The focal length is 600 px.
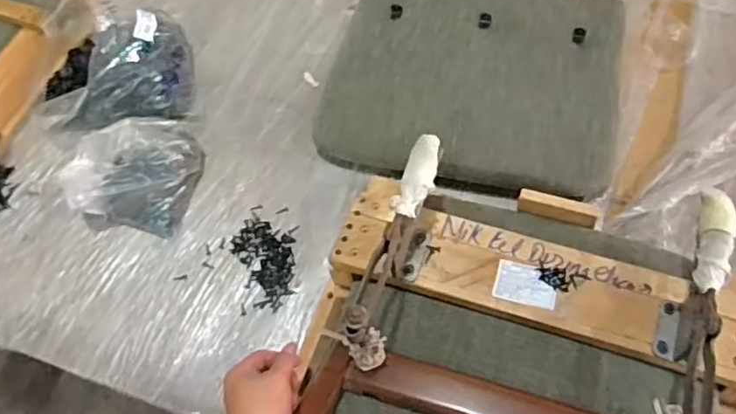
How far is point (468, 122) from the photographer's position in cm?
85.4

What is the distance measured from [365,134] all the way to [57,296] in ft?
1.628

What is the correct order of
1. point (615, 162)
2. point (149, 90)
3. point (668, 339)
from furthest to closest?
1. point (149, 90)
2. point (615, 162)
3. point (668, 339)

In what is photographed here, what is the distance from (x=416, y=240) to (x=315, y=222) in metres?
0.195

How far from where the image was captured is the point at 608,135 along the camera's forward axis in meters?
0.832

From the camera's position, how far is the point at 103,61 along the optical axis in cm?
97.0

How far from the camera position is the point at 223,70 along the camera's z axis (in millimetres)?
1031

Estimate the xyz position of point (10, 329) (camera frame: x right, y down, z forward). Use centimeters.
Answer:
(-49.0, 16.9, 87.0)

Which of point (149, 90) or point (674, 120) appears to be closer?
point (674, 120)

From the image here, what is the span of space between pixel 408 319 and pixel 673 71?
593 millimetres

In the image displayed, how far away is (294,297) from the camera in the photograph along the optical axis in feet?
2.727

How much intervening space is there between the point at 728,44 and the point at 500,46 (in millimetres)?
380

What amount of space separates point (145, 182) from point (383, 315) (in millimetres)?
404

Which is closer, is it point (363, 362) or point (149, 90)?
point (363, 362)

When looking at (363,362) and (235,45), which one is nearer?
(363,362)

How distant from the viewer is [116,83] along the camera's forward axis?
3.189 ft

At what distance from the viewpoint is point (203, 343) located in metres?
0.819

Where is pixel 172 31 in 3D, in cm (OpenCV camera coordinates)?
(-32.9, -29.9, 104.5)

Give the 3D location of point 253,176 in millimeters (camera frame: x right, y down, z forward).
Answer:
(-172, -46, 935)

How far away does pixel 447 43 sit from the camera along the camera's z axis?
945mm

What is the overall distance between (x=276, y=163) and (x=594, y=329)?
1.715 feet

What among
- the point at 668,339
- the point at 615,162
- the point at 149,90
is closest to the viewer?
the point at 668,339

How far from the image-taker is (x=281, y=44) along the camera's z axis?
1.042 meters
